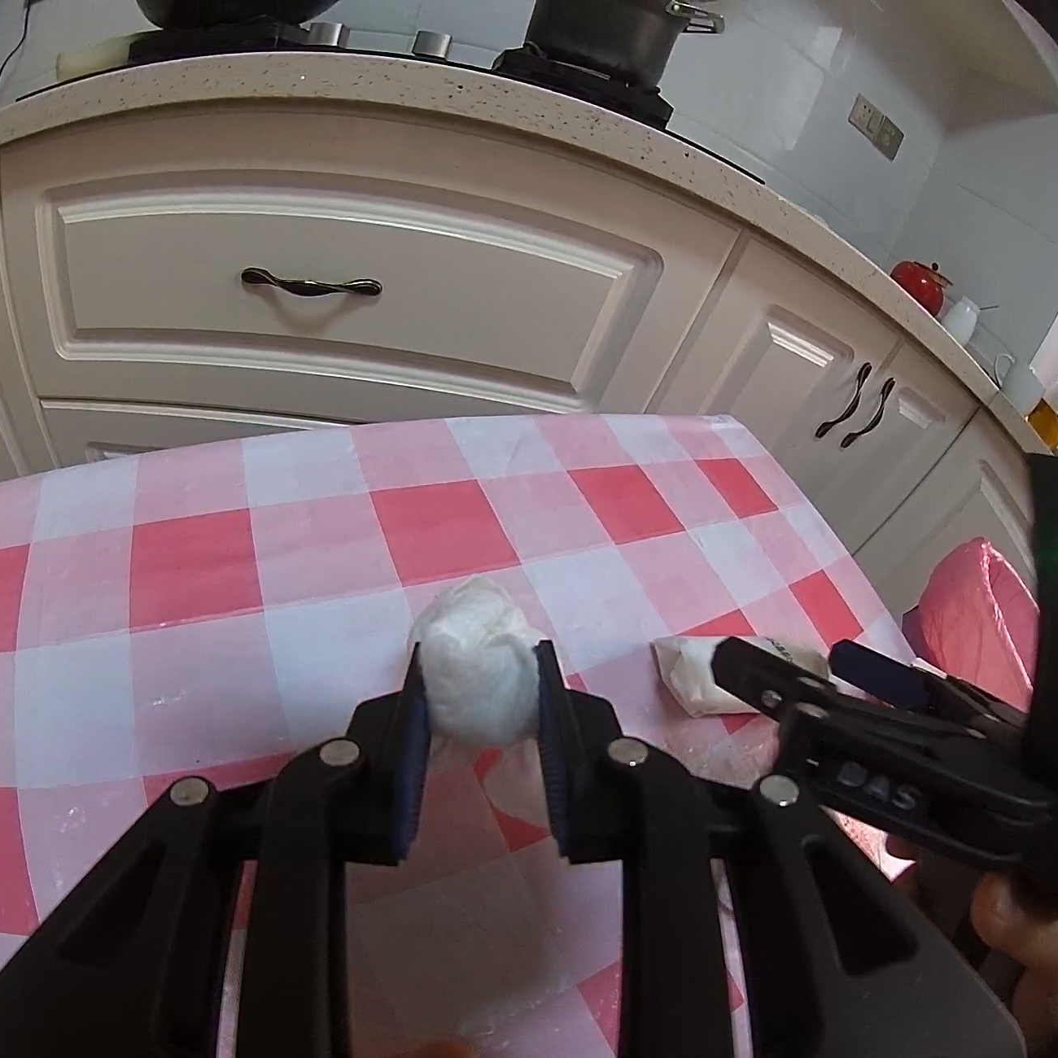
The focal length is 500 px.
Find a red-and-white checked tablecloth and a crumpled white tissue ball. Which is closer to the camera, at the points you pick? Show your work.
Red-and-white checked tablecloth: pixel (161, 569), depth ≈ 17.6 cm
Crumpled white tissue ball: pixel (475, 692), depth ≈ 10.8 cm
Compare the depths: 10.8 < 17.6
Answer: crumpled white tissue ball
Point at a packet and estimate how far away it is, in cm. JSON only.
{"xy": [681, 675], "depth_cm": 18.7}
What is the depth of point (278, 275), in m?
0.377
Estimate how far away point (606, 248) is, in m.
0.385
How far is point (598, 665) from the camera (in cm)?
20.4
